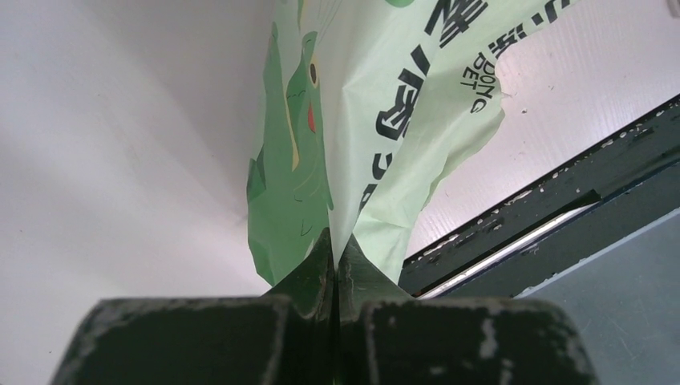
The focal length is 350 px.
How far away from the viewer does the green bag at pixel 361,120 sit? Measure in centimeters. Round it. Use a full sentence.
Answer:
The green bag at pixel 361,120 is at a depth of 10 cm.
Which is nearer to us in this shot, the point at 360,142 or the point at 70,263? Use a full sentence.
Answer:
Depth-wise, of the point at 360,142 and the point at 70,263, the nearer is the point at 360,142.
How much distance separates the camera from the point at 71,109? Measure in centimeters. Round it. Use a full sentence.
Answer:
Seen from the camera, the point at 71,109 lies at a depth of 25 cm.
So how far away from us is the point at 23,168 in this picture? Measure in centimeters. Round it. Use a full sentence.
Answer:
In camera coordinates, the point at 23,168 has a depth of 27 cm.
between the point at 568,44 and the point at 165,265 which is further from camera
Use a full sentence.
Answer:
Measured from the camera, the farther of the point at 568,44 and the point at 165,265 is the point at 165,265.
